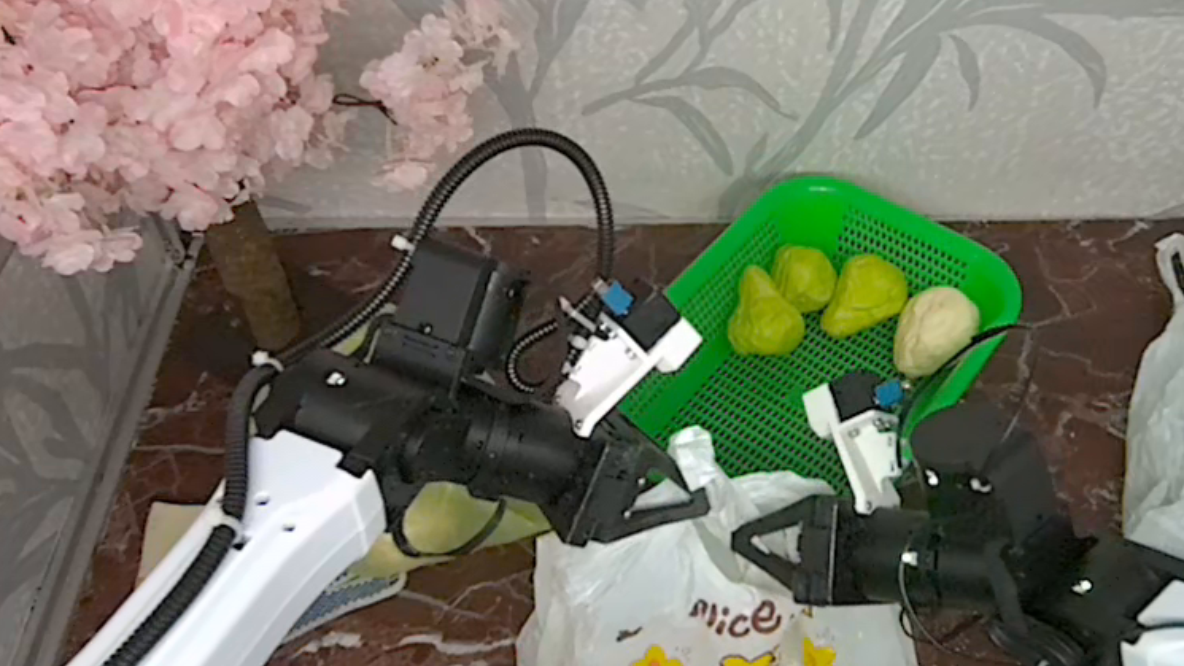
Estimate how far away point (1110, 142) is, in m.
1.20
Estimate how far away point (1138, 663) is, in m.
0.57
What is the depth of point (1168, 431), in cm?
100.3
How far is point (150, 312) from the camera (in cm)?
122.5
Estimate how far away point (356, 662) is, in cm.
93.2
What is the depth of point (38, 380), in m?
1.04
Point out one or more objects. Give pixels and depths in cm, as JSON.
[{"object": "green pear with stem", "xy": [762, 325], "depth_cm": 107.1}]
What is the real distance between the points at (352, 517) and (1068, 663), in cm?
36.5
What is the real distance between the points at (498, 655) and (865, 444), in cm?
37.2
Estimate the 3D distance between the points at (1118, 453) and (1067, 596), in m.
0.47
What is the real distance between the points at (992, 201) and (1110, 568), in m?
0.70
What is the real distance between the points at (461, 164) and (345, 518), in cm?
20.7
